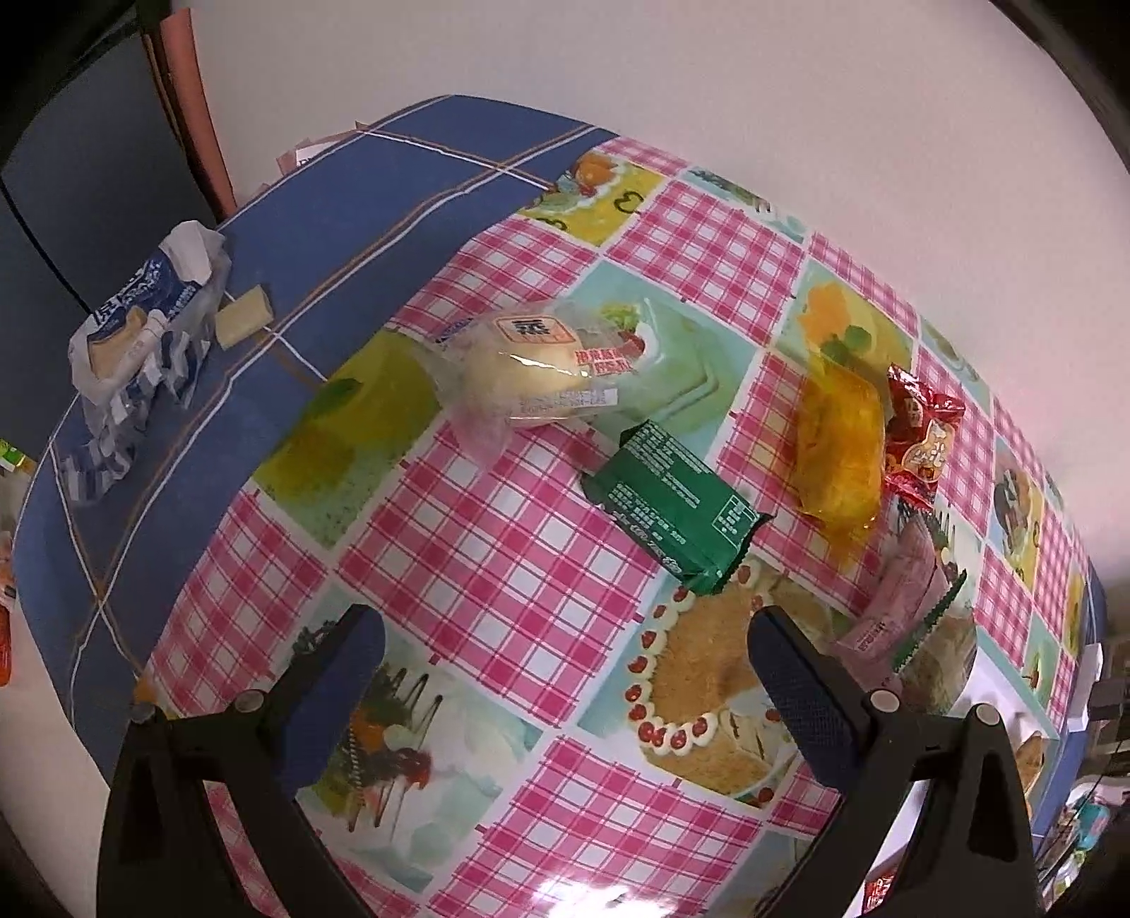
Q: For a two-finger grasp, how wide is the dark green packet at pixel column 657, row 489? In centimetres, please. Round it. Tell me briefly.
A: Edge to edge, the dark green packet at pixel column 657, row 489 spans 5 centimetres.
